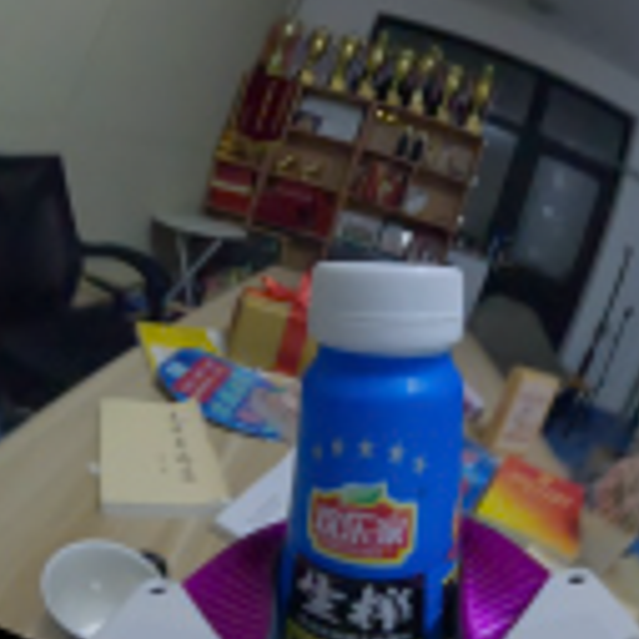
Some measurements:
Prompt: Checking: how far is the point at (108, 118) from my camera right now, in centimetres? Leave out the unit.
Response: 177.2

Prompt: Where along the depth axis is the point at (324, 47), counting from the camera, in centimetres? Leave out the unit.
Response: 289.5

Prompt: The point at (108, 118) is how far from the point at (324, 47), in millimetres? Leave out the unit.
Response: 1878

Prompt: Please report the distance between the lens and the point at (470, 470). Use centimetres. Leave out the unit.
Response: 59.2

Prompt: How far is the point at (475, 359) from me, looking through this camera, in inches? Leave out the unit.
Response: 52.6

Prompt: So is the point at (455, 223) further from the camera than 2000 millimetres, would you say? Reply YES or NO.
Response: YES

